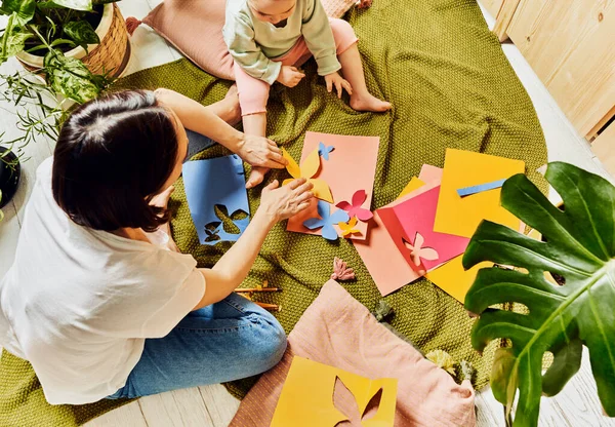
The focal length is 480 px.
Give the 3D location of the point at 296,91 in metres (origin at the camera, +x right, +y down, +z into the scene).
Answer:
(-0.03, -0.34, 1.35)

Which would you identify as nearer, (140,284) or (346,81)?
(140,284)

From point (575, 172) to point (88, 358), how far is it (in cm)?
79

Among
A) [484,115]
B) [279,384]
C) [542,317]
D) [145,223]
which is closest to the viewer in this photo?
[542,317]

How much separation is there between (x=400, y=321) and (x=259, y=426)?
0.39 meters

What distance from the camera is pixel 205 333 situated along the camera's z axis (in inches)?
38.8

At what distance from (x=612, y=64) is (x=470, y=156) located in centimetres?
37

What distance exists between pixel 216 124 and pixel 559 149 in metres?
0.91

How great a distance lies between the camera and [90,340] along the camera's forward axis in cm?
77

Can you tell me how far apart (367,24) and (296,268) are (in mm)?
776

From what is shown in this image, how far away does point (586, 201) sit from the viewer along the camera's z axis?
627 mm

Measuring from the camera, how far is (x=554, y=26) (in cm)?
123

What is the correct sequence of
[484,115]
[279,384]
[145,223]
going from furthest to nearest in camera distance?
[484,115]
[279,384]
[145,223]

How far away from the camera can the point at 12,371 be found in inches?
43.5

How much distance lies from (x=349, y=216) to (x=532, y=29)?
0.73 m

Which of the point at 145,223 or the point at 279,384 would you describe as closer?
the point at 145,223

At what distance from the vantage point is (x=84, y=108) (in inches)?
27.6

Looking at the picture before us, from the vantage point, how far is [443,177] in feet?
4.01

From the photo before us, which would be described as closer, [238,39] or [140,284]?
[140,284]

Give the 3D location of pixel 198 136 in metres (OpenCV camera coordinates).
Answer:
(-0.29, -0.20, 1.25)

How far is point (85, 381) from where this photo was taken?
2.81ft

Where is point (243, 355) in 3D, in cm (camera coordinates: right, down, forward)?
(-13, 30, 100)

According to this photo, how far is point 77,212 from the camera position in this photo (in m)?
0.70
